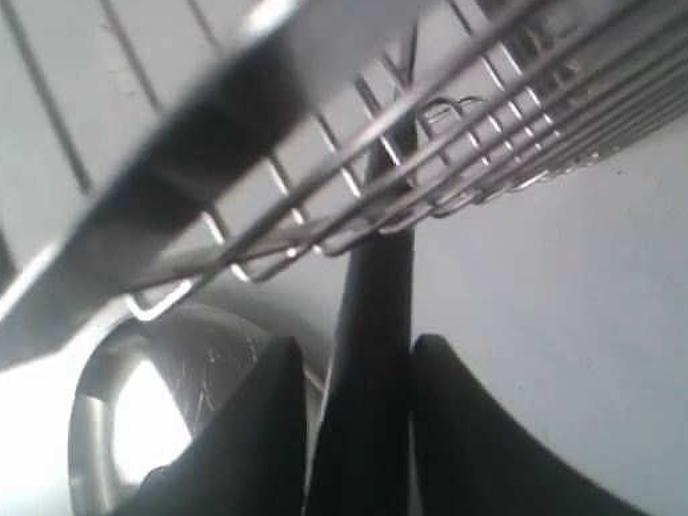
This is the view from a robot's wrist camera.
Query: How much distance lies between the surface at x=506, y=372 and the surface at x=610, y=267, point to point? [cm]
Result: ~5.9 cm.
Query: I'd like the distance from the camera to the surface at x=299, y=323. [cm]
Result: ~31.9 cm.
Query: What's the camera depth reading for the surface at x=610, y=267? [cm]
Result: ~23.4 cm.
